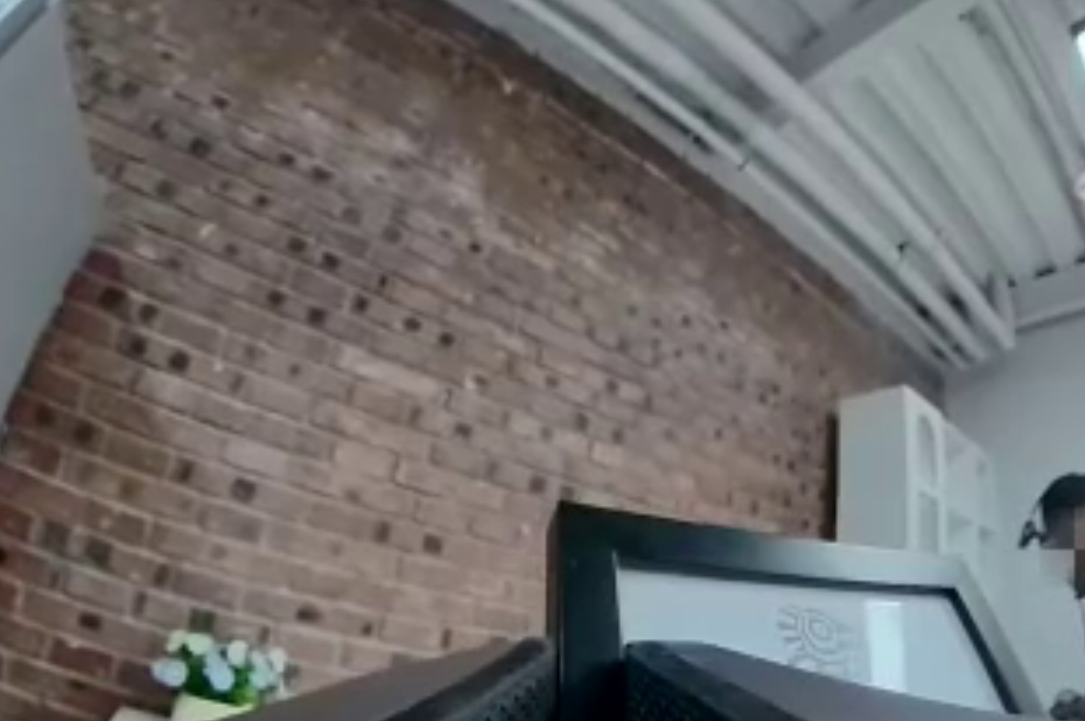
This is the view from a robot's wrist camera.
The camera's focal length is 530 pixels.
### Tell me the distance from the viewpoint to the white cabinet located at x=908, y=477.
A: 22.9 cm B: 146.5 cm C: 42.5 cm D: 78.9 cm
B

